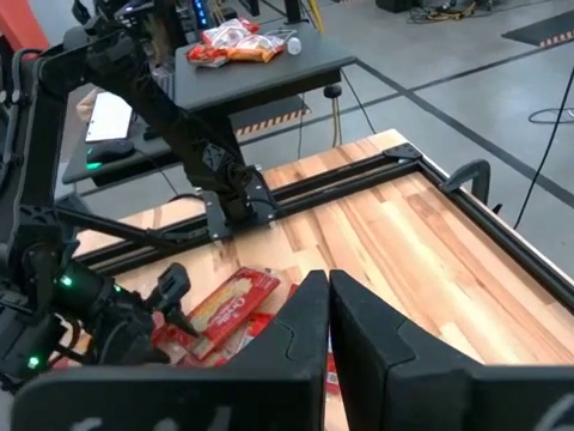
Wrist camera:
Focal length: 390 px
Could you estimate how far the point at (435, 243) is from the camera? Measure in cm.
61.2
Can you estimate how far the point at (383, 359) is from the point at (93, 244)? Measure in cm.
84.3
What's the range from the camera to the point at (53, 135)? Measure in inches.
16.0
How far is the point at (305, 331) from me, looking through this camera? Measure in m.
0.068
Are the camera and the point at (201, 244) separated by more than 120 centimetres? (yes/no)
no
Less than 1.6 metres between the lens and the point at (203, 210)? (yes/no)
yes
